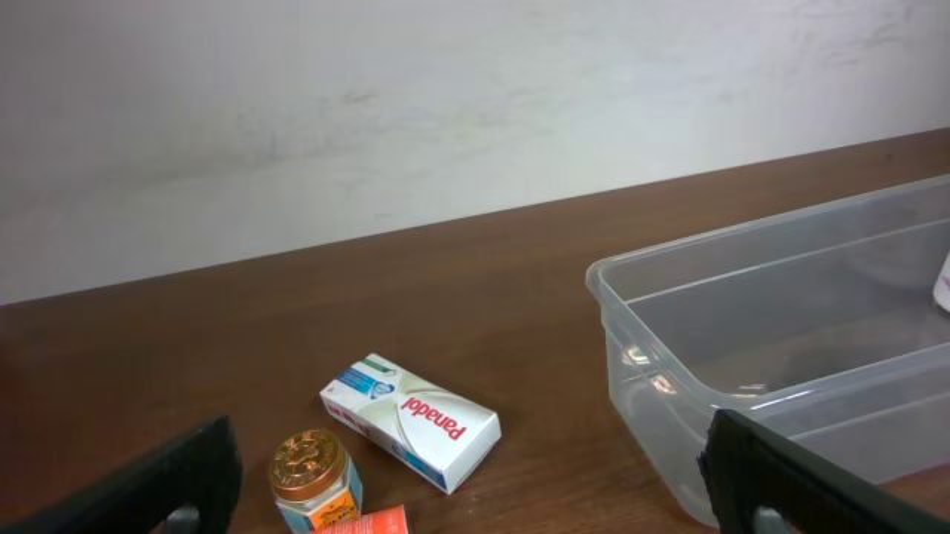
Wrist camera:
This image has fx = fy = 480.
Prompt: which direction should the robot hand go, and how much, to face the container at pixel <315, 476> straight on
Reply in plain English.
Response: Pointing the fingers straight at the container at pixel <315, 476> calls for a shift of 8.0 cm to the left and 12.7 cm down.

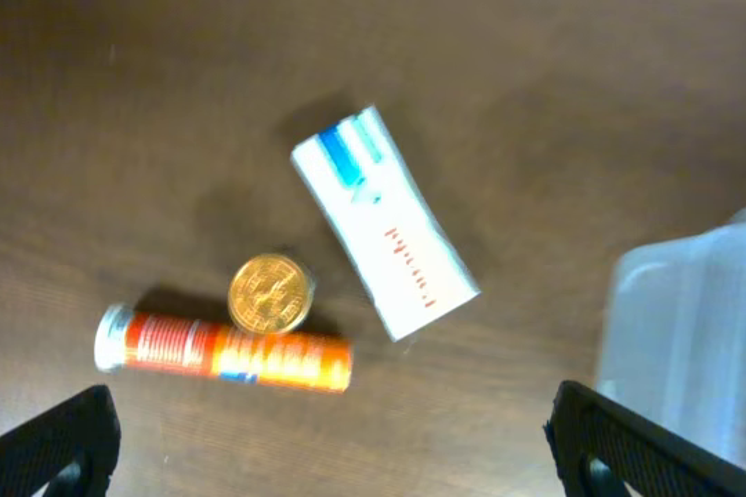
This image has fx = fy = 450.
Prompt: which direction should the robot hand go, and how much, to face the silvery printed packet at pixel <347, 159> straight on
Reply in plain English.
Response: Pointing the fingers straight at the silvery printed packet calls for a shift of 0.5 cm to the right and 0.8 cm up.

